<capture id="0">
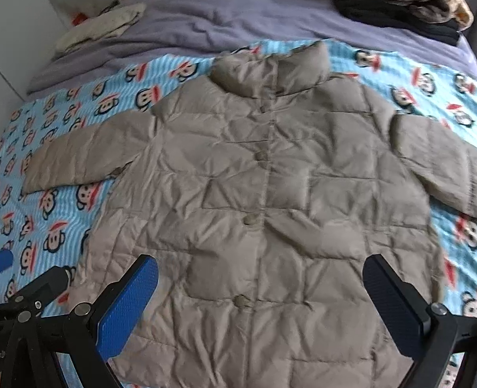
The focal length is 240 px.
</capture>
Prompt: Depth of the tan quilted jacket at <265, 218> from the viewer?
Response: About 31.5 cm.

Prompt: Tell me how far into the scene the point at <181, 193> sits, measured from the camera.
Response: About 35.8 cm.

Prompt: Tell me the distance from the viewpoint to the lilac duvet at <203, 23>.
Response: About 61.2 cm.

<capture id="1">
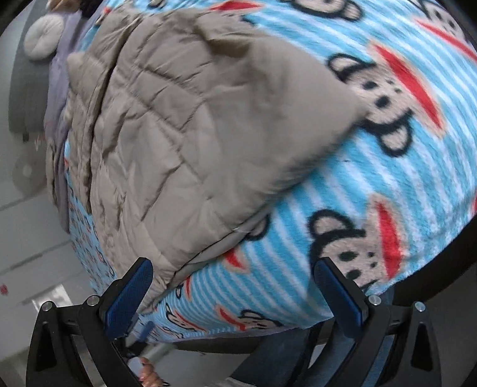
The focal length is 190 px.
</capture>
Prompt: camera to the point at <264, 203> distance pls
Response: About 11.5 cm.

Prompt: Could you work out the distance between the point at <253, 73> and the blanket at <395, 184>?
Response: About 10.5 cm.

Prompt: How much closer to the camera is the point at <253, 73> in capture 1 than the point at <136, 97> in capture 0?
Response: 42.3 cm.

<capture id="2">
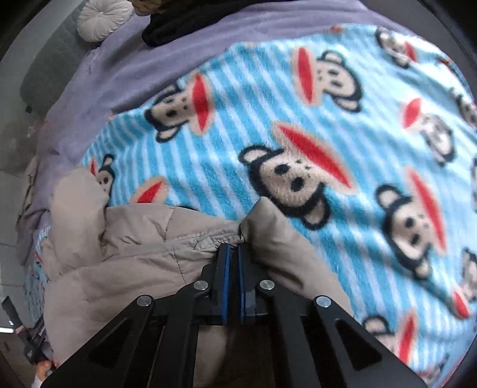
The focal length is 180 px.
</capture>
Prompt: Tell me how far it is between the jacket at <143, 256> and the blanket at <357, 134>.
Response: About 18.5 cm.

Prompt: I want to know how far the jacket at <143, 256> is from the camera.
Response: About 11.3 cm.

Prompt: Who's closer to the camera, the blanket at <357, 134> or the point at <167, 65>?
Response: The blanket at <357, 134>.

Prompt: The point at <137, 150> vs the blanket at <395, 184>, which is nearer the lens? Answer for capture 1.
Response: The blanket at <395, 184>.

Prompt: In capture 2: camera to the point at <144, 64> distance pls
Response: About 22.4 cm.

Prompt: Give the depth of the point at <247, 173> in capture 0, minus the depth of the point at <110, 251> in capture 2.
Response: 22.4 cm.

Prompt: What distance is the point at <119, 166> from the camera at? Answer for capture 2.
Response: About 17.2 cm.

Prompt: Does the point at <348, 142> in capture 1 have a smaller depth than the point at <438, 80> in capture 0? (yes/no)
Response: Yes.

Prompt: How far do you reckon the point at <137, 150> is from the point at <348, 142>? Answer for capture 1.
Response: About 18.9 cm.

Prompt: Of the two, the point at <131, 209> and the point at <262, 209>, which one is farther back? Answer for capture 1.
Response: The point at <131, 209>.

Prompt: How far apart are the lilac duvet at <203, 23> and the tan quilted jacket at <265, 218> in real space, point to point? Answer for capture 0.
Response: About 64.3 cm.

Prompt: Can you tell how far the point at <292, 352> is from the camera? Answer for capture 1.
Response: About 27.7 cm.

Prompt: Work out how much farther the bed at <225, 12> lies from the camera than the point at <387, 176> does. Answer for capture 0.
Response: About 31.9 cm.

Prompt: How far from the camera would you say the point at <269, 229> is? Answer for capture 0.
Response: About 30.7 cm.

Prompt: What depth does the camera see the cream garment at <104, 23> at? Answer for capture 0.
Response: About 69.2 cm.

